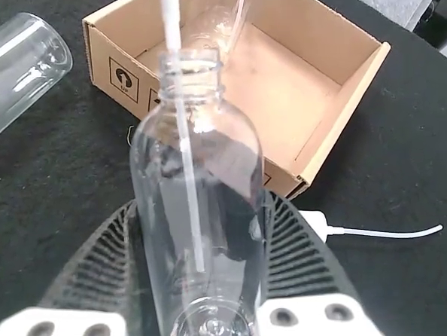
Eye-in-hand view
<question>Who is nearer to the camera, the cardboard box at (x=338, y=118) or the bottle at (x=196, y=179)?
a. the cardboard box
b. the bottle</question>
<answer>b</answer>
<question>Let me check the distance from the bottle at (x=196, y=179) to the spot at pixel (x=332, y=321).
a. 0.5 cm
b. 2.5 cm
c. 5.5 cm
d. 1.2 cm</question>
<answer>c</answer>
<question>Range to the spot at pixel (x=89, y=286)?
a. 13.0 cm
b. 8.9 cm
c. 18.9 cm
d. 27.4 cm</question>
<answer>b</answer>
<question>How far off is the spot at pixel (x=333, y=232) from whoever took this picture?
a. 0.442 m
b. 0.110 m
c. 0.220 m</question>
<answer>c</answer>
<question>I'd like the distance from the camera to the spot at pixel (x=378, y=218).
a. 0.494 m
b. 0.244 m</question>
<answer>b</answer>
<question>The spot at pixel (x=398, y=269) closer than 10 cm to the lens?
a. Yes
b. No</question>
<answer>b</answer>
